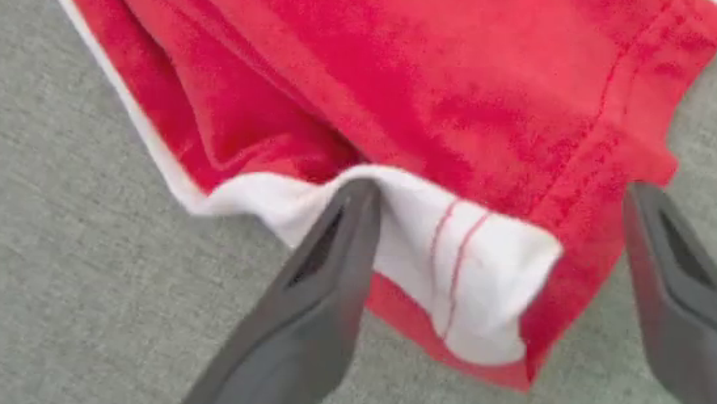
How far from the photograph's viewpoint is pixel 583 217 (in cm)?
12.6

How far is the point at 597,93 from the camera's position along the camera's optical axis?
0.130 meters

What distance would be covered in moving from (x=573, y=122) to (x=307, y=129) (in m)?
0.056

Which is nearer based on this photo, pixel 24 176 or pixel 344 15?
pixel 344 15

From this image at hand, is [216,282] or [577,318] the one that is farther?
[216,282]

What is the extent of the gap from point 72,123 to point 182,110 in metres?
0.028

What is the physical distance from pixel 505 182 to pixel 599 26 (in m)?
0.043

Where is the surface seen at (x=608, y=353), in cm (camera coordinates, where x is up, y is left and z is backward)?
(-3.1, -5.0, -12.8)

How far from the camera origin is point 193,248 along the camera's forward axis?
150 millimetres

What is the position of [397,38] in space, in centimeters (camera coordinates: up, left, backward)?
(3.4, -0.8, -13.3)

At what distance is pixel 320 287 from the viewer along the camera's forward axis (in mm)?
87

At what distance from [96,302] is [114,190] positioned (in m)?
0.024

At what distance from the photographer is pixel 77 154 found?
0.159 m

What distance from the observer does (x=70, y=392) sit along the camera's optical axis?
151mm

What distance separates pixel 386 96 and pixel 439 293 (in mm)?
43

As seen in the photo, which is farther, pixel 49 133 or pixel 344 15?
pixel 49 133

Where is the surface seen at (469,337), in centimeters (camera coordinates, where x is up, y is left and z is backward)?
(-2.3, -1.9, -11.2)

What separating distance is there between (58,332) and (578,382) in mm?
108

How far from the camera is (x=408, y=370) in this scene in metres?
0.136

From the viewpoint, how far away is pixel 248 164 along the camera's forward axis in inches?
5.57

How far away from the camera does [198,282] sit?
14.9cm
